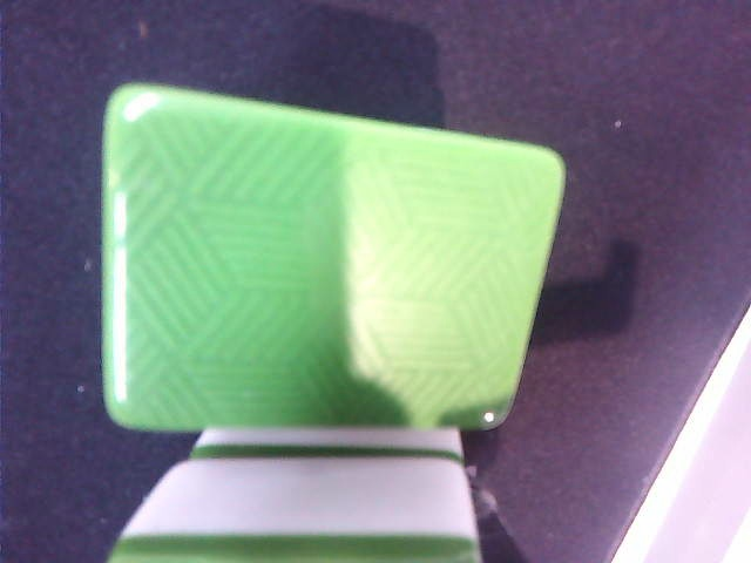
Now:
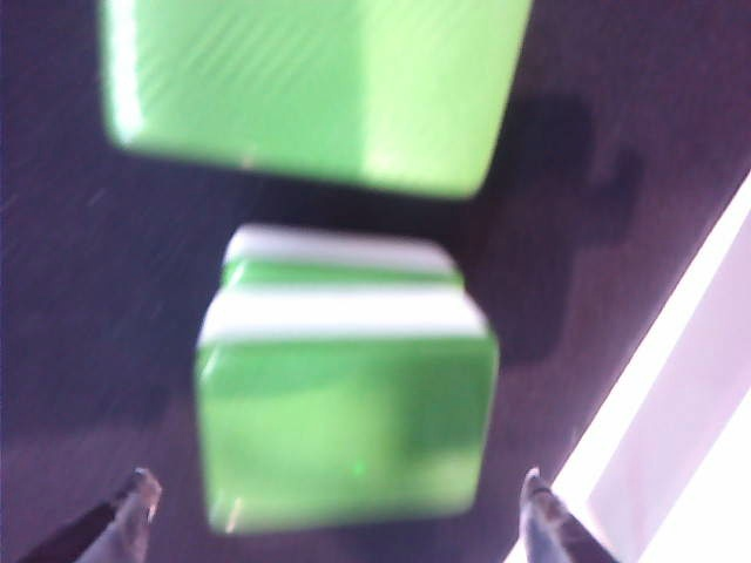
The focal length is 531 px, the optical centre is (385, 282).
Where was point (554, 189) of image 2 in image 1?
[560, 340]
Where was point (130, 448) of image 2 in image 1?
out of view
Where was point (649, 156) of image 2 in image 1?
[654, 300]
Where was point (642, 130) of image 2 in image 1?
[646, 277]
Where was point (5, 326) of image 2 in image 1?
out of view
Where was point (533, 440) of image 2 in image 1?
out of view
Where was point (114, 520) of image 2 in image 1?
on the gripper
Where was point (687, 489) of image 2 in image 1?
out of view
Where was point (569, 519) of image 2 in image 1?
on the gripper
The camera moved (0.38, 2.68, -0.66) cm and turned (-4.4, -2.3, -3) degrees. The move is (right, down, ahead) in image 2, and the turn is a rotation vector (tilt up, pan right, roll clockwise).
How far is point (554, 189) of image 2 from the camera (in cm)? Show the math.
Match in image 1: (560, 340)
Lens distortion: small
Corrected for the turn = (560, 340) rotated by (4.4, 2.3, 3) degrees = (581, 309)
Disparity in y = 309 − 189 = 120 px
Pixels from centre = 309 − 282 = 27 px
Depth = (focal length × move down − pixels from centre × move ahead) ÷ disparity = (531 × 2.68 − 27 × (-0.66)) ÷ 120 = (1423.08 − (-17.82)) ÷ 120 = 1440.9 ÷ 120 = 12.0 cm
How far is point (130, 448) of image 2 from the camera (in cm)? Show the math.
Match in image 1: out of view, so can't triangulate
Depth by eye ≈ 12.9 cm
